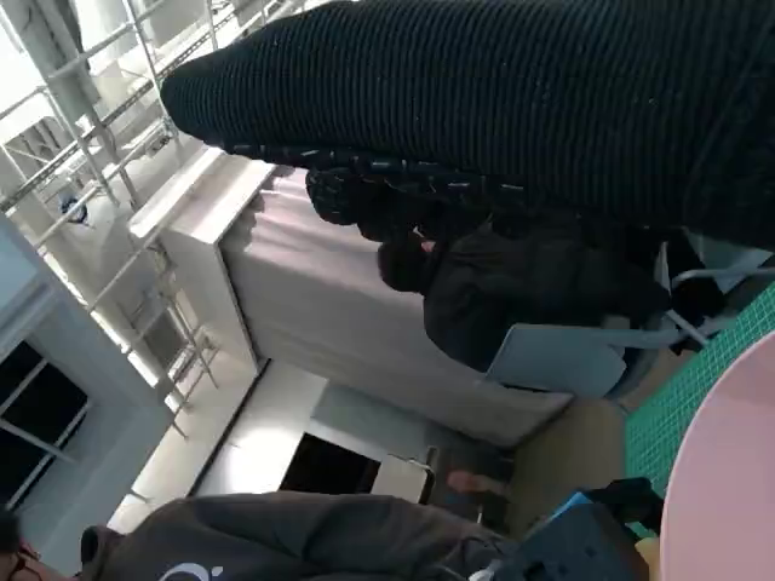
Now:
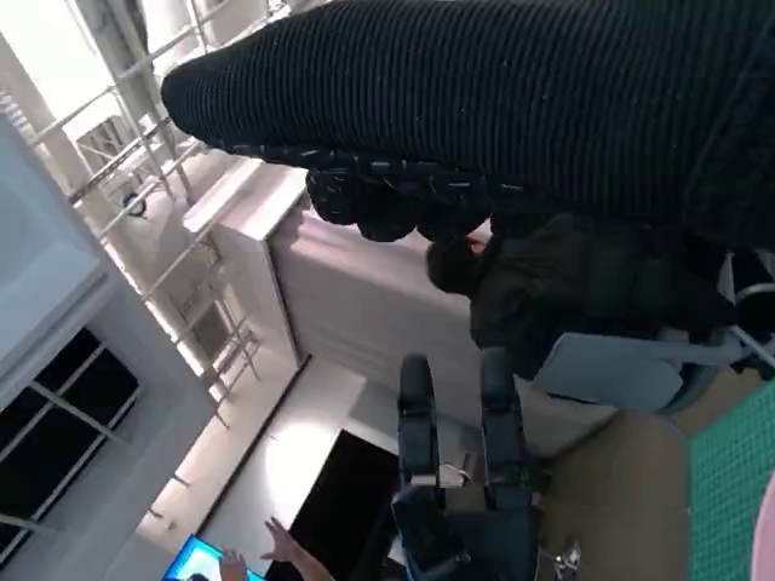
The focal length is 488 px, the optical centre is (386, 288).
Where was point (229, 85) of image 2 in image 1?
on the gripper
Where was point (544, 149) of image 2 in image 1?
on the gripper
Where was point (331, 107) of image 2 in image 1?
on the gripper
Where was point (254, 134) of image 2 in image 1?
on the gripper
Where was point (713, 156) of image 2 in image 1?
on the gripper
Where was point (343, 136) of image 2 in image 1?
on the gripper
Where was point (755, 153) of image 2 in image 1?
on the gripper
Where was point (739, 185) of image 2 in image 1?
on the gripper
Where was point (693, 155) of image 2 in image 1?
on the gripper
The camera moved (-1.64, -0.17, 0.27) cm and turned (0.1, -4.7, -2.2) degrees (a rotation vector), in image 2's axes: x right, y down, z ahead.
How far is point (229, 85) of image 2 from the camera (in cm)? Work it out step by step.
In image 1: it moves with the camera, so can't triangulate
Depth by eye ~ 7.5 cm
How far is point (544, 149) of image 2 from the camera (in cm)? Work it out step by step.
In image 1: it moves with the camera, so can't triangulate
Depth by eye ~ 6.0 cm
